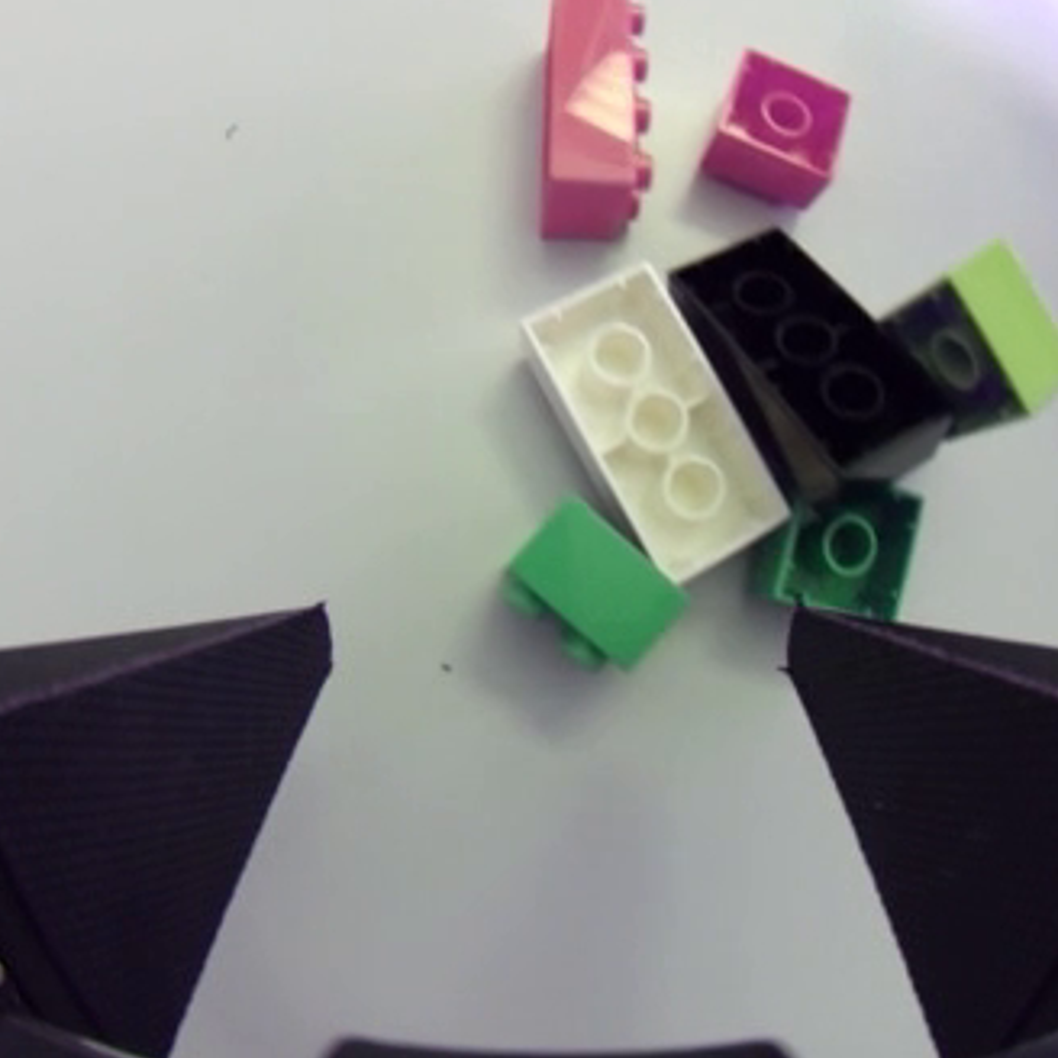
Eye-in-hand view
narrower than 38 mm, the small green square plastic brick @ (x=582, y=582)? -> yep
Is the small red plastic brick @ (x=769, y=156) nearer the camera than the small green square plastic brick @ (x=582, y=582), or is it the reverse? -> Pretty sure it's the small green square plastic brick.
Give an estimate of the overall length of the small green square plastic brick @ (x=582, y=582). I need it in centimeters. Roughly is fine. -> About 3 cm, I think.
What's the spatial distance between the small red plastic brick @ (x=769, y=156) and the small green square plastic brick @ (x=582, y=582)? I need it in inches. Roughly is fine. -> It's about 4 in.
